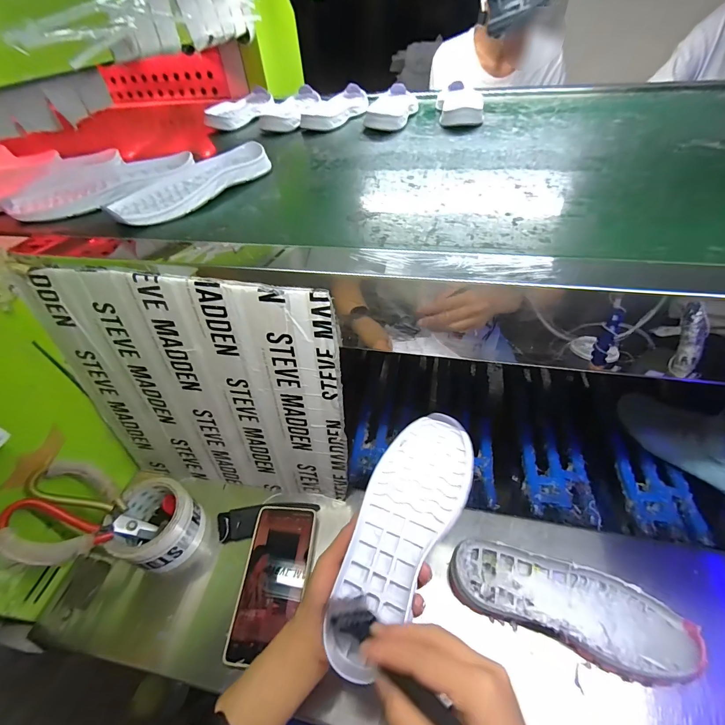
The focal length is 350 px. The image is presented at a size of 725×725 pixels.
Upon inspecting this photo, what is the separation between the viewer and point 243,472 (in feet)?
1.657

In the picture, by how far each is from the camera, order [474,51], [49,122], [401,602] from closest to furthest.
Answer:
[401,602] → [49,122] → [474,51]

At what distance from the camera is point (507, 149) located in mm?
491

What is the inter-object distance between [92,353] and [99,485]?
16.9 cm

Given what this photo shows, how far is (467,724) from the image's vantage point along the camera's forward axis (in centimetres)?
20.2

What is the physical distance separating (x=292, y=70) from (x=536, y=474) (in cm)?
115.5

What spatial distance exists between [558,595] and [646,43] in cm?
167.3

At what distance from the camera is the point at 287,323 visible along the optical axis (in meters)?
0.318

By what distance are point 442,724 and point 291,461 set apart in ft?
0.998

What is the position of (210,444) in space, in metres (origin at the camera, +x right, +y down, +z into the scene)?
(-0.207, 0.112, 0.469)

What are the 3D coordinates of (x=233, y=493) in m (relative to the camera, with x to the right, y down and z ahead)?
(-0.194, 0.198, 0.521)

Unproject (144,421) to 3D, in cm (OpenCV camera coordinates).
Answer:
(-29.6, 8.0, 46.9)

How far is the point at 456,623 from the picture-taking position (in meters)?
0.399

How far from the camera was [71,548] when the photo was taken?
383mm

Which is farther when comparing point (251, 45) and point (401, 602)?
point (251, 45)

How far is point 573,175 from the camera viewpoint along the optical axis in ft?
1.371

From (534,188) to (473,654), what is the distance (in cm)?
44.7

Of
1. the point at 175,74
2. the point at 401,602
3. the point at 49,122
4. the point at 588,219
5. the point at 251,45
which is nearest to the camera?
the point at 401,602

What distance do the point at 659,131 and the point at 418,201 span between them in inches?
16.45

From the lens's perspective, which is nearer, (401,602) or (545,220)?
(401,602)

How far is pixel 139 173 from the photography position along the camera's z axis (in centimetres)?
47.9

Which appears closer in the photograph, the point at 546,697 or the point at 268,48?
the point at 546,697

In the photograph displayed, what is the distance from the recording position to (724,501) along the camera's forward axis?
1.674ft
